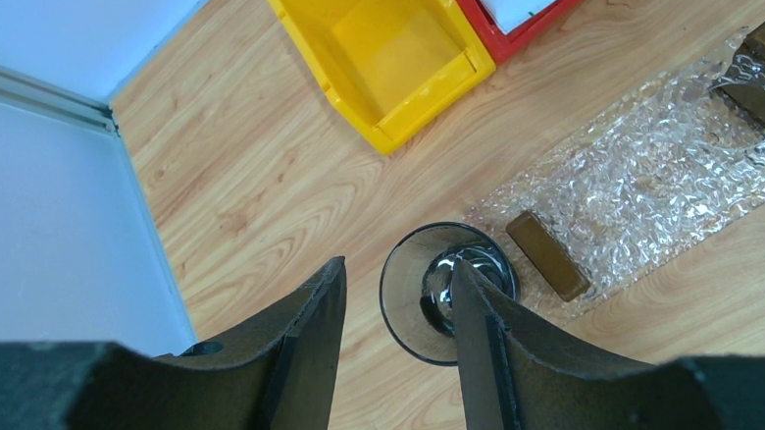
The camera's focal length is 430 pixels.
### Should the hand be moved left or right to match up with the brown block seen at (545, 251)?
Right.

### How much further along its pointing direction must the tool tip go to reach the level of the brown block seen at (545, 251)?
0.064 m.

